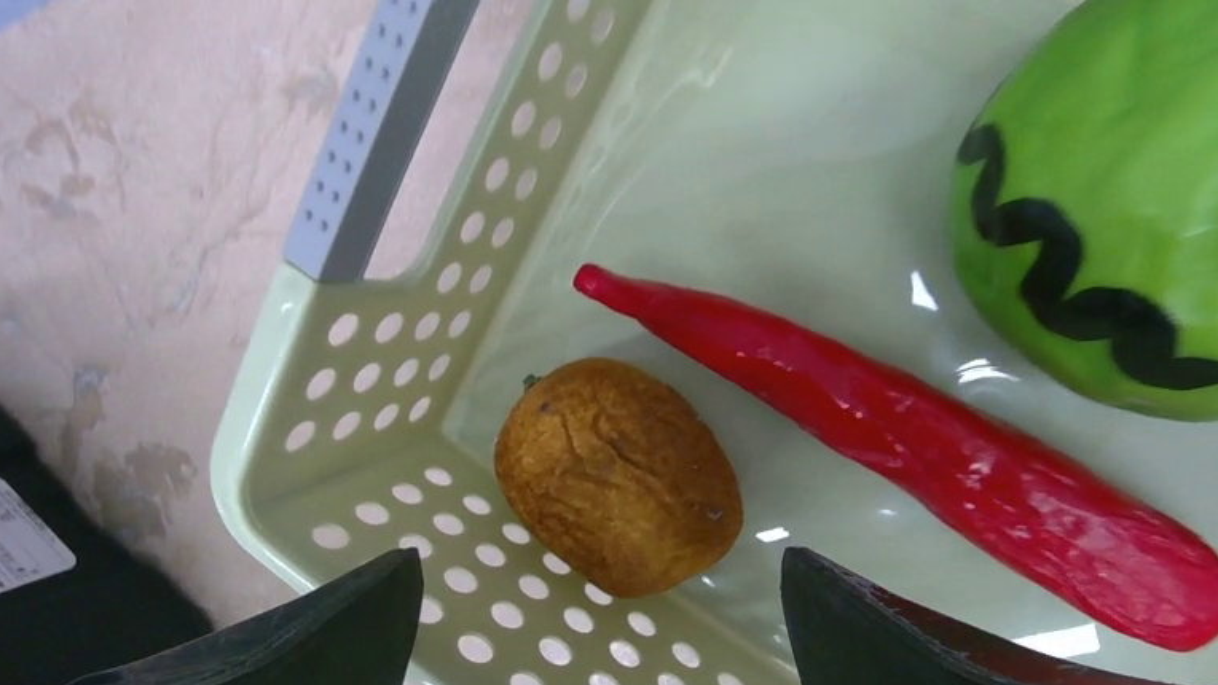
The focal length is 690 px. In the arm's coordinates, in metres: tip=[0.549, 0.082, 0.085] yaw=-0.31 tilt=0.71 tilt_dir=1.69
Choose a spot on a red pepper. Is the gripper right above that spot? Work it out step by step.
Red pepper: at (1075, 534)
Spot straight below the gripper: (626, 531)
Gap right in the image ≈ 0.098 m
Gap up in the image ≈ 0.002 m
Image right, in the arm's axes = (cos(yaw), sin(yaw)) = (cos(-0.31), sin(-0.31)) = (0.952, -0.305)
Image up, in the arm's axes = (-sin(yaw), cos(yaw)) = (0.305, 0.952)
Move = gap right * image right + gap up * image up = 0.098 * (0.952, -0.305) + 0.002 * (0.305, 0.952) = (0.094, -0.028) m
Target = tip + move = (0.549, 0.082) + (0.094, -0.028) = (0.643, 0.054) m
Length of the move = sqrt(0.094^2 + (-0.028)^2) = 0.098 m
Lined up (within 0.02 m)? 0.098 >= 0.02, so no
